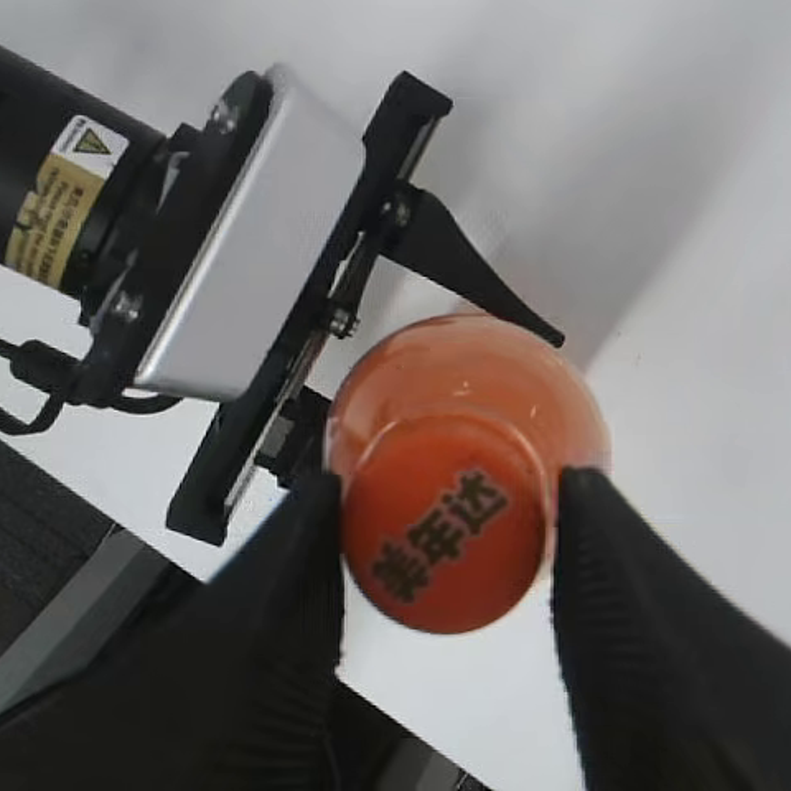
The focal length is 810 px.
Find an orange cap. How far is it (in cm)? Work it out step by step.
Pixel: (447, 518)
Opposite edges: (446, 414), (446, 631)
Apparent size = 631 - 414 = 217 px
True size ≈ 3.0 cm
Depth = focal length × true size / apparent size = 810 × 3.0 / 217 = 11.2 cm
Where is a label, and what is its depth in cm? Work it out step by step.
Pixel: (78, 168)
Opposite edges: (26, 274), (99, 124)
Apparent size = √((99 - 26)² + (274 - 124)²) = 167 px
True size ≈ 4.6 cm
Depth = focal length × true size / apparent size = 810 × 4.6 / 167 = 22.3 cm
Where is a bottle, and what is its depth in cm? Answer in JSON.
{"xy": [458, 421], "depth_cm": 11.3}
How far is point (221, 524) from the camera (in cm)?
26.2
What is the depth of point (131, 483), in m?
0.37
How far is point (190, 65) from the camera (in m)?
0.36
